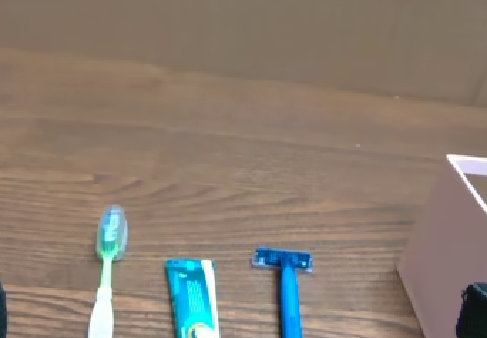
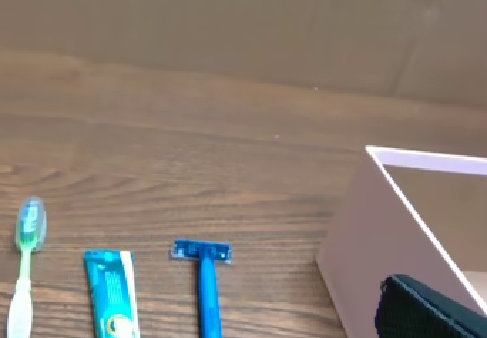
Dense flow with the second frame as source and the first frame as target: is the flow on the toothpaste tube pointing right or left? Right.
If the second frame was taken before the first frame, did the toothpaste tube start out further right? No.
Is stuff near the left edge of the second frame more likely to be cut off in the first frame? No.
